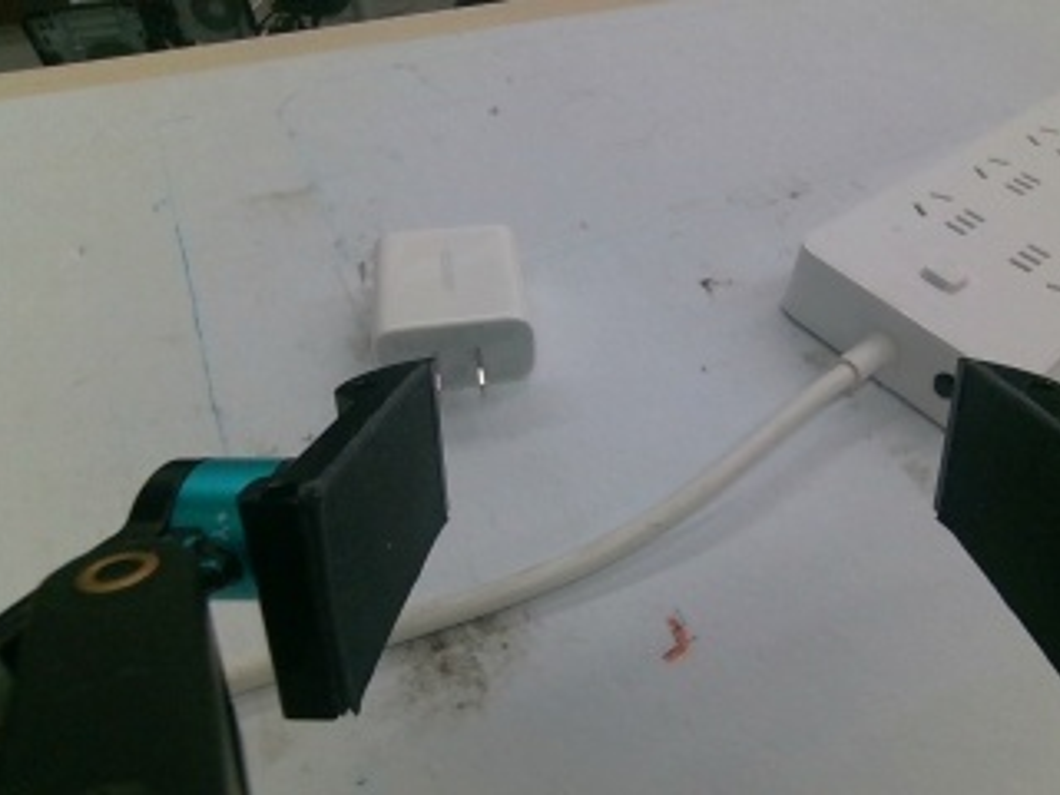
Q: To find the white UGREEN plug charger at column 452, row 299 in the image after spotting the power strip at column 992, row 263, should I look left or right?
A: left
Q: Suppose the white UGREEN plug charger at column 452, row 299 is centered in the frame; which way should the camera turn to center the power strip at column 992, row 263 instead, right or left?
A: right
